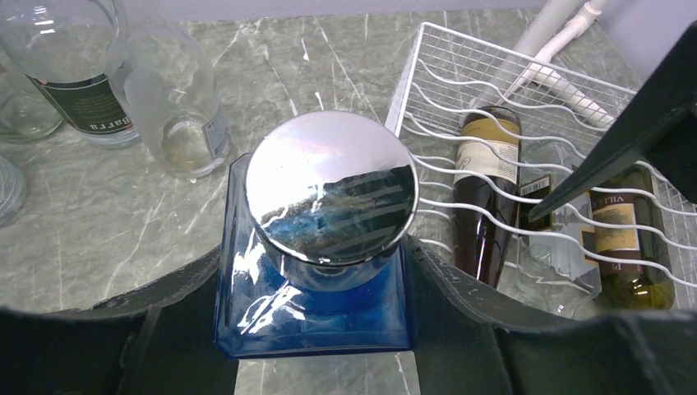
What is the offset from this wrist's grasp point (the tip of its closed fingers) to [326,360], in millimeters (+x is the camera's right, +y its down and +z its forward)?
(-15, 145, 211)

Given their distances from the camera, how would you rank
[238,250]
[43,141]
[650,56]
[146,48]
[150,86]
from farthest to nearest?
[650,56] > [43,141] > [150,86] > [146,48] > [238,250]

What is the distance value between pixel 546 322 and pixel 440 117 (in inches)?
19.34

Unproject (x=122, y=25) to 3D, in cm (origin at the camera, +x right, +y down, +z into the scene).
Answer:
(-17.2, -13.4, 26.9)

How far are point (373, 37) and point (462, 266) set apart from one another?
1.307 ft

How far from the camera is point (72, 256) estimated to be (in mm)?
363

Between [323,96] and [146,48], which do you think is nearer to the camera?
[146,48]

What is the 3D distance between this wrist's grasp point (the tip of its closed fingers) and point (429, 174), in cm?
35.2

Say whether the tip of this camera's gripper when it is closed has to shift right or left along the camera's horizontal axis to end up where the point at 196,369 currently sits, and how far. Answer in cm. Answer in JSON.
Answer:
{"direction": "left", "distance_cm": 3.1}

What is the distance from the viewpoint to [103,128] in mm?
383

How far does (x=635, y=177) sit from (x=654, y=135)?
32.4cm

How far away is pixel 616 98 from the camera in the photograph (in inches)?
23.82

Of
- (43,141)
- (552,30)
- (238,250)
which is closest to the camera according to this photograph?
(238,250)

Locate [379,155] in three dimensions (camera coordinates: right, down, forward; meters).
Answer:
(0.008, -0.011, 0.085)

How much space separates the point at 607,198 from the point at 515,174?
12.8 cm

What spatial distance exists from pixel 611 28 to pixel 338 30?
0.591m

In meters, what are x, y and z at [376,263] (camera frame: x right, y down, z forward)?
(0.007, 0.015, 0.083)

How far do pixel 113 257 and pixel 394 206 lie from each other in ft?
1.280

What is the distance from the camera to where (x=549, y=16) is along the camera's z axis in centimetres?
34.9

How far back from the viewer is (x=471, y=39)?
38.0 cm

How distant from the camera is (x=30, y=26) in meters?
0.294

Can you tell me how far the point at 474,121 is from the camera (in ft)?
1.458

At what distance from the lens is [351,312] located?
0.328 feet

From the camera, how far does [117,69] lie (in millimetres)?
298

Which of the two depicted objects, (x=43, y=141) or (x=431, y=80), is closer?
(x=43, y=141)

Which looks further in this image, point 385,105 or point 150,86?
point 385,105

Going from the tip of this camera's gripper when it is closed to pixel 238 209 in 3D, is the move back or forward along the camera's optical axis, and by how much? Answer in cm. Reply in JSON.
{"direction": "back", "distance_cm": 3.9}
